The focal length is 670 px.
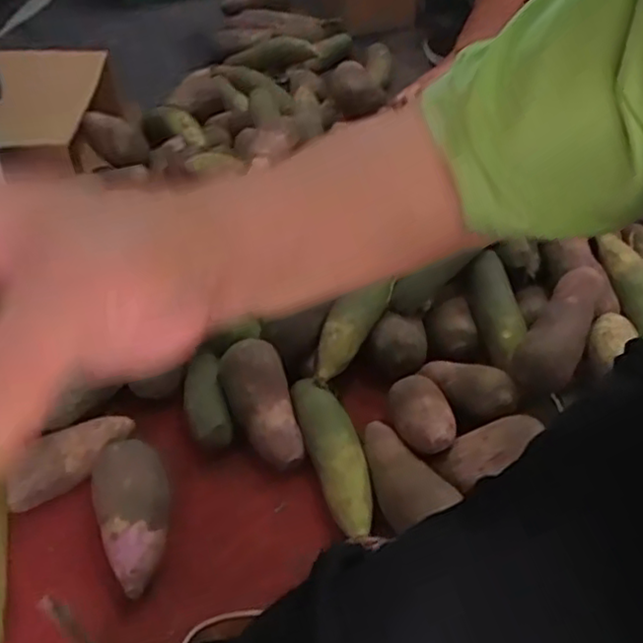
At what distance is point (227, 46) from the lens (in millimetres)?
1572

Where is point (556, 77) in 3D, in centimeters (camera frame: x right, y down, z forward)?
(9.5, -9.9, 27.0)

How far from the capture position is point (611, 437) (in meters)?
0.375

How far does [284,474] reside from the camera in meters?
0.787

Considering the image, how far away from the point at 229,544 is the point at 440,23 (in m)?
1.298

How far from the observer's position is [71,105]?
1288mm

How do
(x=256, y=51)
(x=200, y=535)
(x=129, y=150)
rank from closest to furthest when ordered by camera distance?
(x=200, y=535) → (x=129, y=150) → (x=256, y=51)

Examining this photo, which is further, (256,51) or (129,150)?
(256,51)

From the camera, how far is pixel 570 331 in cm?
77.5

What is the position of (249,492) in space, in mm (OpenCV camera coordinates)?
(-83, 197, 767)

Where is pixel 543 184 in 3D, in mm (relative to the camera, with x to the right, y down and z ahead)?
(97, -60, 292)

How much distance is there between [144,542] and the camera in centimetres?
68.8

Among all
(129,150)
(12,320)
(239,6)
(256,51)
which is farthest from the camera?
(239,6)

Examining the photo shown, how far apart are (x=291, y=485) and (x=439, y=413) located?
0.196 m

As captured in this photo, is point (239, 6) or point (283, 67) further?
point (239, 6)

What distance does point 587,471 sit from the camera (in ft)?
1.142

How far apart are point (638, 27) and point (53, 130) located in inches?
50.08

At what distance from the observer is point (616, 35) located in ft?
0.824

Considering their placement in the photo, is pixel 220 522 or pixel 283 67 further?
pixel 283 67

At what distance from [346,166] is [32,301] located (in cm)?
16.9

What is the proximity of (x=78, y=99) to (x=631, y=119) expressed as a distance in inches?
48.82

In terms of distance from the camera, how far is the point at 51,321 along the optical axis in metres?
0.165

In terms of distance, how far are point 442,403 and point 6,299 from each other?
0.643 meters
